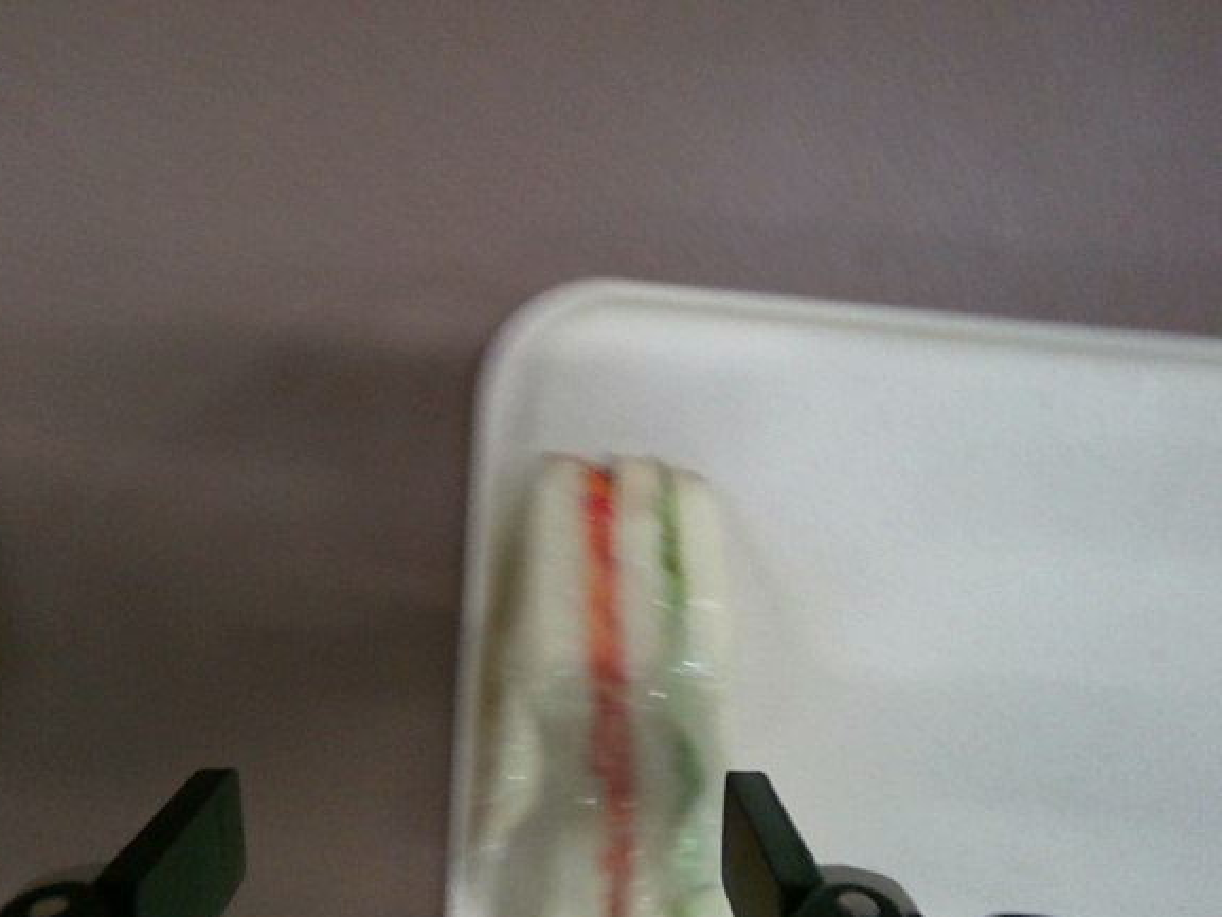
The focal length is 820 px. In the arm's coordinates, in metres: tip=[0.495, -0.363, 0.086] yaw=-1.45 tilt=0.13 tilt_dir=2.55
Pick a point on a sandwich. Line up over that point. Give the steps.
Sandwich: pixel (606, 710)
Going straight down, the gripper lands at: (506, 715)
Error right in the image ≈ 0.024 m
Error up in the image ≈ 0.005 m
Image right, in the arm's axes = (cos(yaw), sin(yaw)) = (cos(-1.45), sin(-1.45)) = (0.121, -0.993)
Image up, in the arm's axes = (-sin(yaw), cos(yaw)) = (0.993, 0.121)
Move = error right × image right + error up × image up = 0.024 × (0.121, -0.993) + 0.005 × (0.993, 0.121) = (0.008, -0.023) m
Goal = tip + move = (0.495, -0.363) + (0.008, -0.023) = (0.503, -0.386) m
Distance to move = √(0.008² + (-0.023)²) = 0.024 m
Lined up to begin with (within 0.02 m)? 0.024 ≥ 0.02, so no
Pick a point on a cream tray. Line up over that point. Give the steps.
Cream tray: pixel (924, 532)
Going straight down, the gripper lands at: (506, 715)
Error right in the image ≈ 0.112 m
Error up in the image ≈ 0.029 m
Image right, in the arm's axes = (cos(yaw), sin(yaw)) = (cos(-1.45), sin(-1.45)) = (0.121, -0.993)
Image up, in the arm's axes = (-sin(yaw), cos(yaw)) = (0.993, 0.121)
Move = error right × image right + error up × image up = 0.112 × (0.121, -0.993) + 0.029 × (0.993, 0.121) = (0.042, -0.108) m
Goal = tip + move = (0.495, -0.363) + (0.042, -0.108) = (0.537, -0.471) m
Distance to move = √(0.042² + (-0.108)²) = 0.116 m
Lined up to begin with (within 0.02 m)? 0.116 ≥ 0.02, so no
